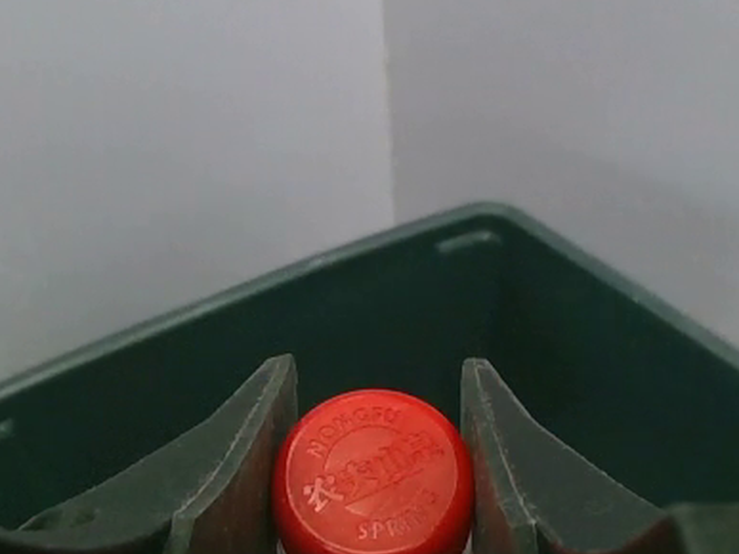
Operator: At what distance from the camera does point column 358, row 144 appear, in centimeters?
Robot: 55.2
Operator: For this image, determine the depth of point column 111, row 482. I need it in centimeters.
Robot: 8.9
Operator: Figure out whether point column 499, row 549 or point column 226, row 316 is nearer the camera.
Robot: point column 499, row 549
Operator: I want to know how far point column 218, row 190 is from the camera. I need it in centimeters.
Robot: 46.3
Operator: I want to know how far point column 552, row 426 is from the camera. I need it in centimeters.
Robot: 42.2
Operator: How far away from the viewer does point column 16, row 304 sit, in centimeters?
Robot: 38.7
